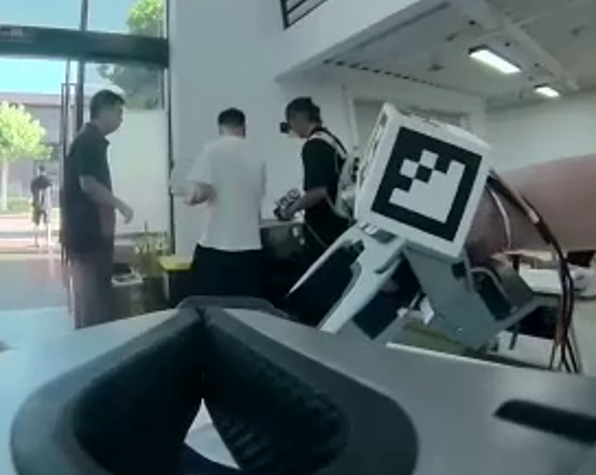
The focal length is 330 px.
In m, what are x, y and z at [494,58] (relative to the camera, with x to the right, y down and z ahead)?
(2.367, -1.869, 3.372)

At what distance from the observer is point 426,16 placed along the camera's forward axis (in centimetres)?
306.6

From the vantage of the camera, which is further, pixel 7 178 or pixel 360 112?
pixel 360 112

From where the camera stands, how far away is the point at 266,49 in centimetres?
389.4

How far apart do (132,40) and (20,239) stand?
269.9 cm

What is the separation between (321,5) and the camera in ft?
10.464

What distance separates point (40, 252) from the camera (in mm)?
3045

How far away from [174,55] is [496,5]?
11.859 ft

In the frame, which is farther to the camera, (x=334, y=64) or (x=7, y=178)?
(x=334, y=64)

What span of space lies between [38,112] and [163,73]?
154.9cm

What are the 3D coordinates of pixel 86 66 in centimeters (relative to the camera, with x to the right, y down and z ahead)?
(-226.7, -182.2, 277.0)

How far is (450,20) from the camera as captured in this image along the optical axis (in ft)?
10.457

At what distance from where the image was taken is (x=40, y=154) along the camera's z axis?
9.149 feet

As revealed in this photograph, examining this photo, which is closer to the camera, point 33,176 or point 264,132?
point 33,176

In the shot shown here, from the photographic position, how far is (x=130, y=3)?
115.95 inches

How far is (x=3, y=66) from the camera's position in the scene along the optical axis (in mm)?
2299

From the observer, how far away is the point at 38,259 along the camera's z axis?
120.08 inches

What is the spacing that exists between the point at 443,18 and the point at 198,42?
2.857 meters

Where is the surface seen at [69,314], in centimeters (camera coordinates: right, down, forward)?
(-224.1, 91.0, 290.9)

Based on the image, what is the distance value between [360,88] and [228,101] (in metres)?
2.324

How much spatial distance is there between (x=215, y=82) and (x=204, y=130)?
2.079 ft
